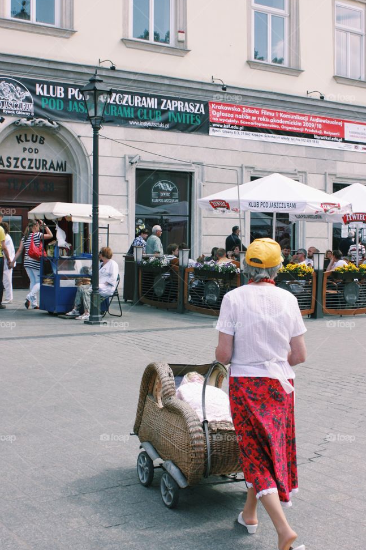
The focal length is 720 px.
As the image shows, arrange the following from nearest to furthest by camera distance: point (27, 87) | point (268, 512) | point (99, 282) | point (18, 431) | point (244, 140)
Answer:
point (268, 512)
point (18, 431)
point (99, 282)
point (27, 87)
point (244, 140)

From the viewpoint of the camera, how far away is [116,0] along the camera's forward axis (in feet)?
63.2

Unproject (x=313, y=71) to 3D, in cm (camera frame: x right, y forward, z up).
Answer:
(415, 2327, 648)

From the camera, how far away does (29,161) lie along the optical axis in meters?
18.5

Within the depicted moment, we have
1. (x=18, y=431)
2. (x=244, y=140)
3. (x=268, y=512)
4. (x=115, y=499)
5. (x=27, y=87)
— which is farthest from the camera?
(x=244, y=140)

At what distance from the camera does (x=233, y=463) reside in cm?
426

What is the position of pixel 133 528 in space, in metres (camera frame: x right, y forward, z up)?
(-0.27, 3.97, -1.40)

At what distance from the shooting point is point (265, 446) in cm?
375

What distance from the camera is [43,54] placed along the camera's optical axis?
714 inches

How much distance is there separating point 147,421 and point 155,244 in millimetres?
12464

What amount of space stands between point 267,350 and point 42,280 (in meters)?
10.7

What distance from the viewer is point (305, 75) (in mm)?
23098

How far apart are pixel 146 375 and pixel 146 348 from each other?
5.48 m

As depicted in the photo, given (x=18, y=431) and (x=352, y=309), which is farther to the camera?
(x=352, y=309)

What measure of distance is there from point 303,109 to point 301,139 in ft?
3.09

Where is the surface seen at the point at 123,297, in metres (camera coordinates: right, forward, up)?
(-1.45, 17.64, -0.54)

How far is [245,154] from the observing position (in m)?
21.7

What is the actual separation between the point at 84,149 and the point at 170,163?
265 centimetres

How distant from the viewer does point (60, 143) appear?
18814mm

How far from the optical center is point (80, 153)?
1892cm

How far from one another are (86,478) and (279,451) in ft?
5.40

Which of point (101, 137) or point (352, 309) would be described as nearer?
point (352, 309)
